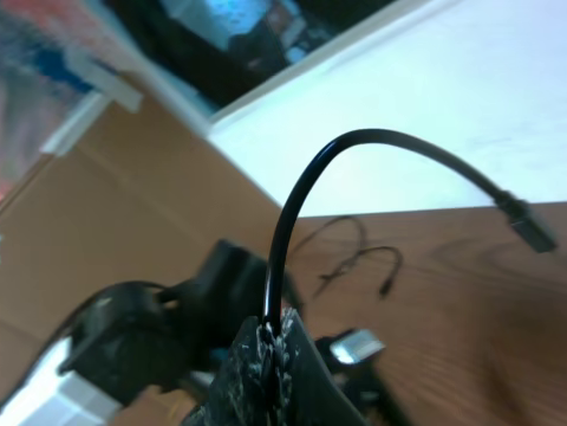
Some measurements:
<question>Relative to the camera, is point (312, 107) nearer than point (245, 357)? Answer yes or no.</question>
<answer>no</answer>
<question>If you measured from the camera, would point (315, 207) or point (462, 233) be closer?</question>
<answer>point (462, 233)</answer>
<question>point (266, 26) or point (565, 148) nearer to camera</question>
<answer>point (565, 148)</answer>
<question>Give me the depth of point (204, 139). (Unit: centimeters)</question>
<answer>101.4 cm</answer>
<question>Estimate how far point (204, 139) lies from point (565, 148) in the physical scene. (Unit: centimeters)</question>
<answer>77.0 cm</answer>
